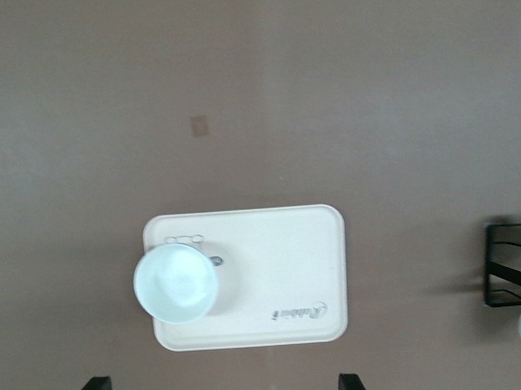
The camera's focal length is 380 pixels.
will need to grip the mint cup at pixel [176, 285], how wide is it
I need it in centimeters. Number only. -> 12.3
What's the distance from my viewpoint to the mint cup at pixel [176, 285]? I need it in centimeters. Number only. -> 58.9
